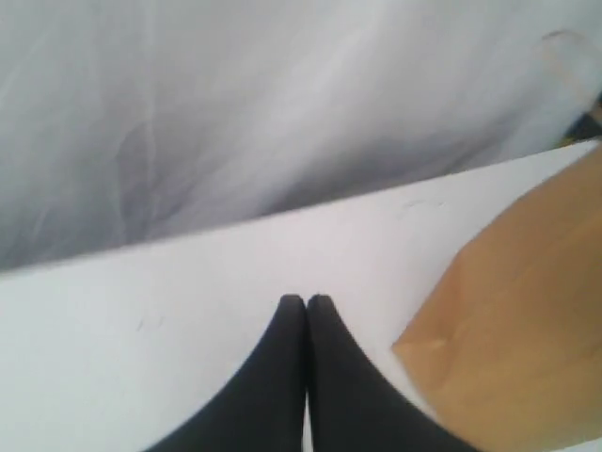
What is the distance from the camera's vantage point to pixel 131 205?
21.09 inches

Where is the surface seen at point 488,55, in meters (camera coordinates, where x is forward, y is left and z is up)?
(0.593, -0.239, 0.190)

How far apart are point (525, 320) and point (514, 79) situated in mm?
482

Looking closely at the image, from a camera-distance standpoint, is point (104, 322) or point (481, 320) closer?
point (481, 320)

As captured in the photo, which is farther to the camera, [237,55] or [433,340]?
[237,55]

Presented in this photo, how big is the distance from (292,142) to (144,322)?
269mm

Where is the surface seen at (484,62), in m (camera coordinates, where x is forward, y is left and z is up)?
(0.603, -0.238, 0.184)

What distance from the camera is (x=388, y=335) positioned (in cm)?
47.3

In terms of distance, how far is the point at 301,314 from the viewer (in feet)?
0.34

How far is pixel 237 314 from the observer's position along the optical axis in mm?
437

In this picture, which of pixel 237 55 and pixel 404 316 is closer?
pixel 237 55

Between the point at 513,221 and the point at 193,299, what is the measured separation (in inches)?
11.17

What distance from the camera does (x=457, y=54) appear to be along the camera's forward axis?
56.1 cm

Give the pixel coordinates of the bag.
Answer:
(517,349)

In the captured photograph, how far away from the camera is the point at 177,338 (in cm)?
40.5

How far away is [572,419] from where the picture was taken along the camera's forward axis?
12.04 inches

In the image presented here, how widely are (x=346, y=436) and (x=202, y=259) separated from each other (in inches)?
16.27

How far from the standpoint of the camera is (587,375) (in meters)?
0.28
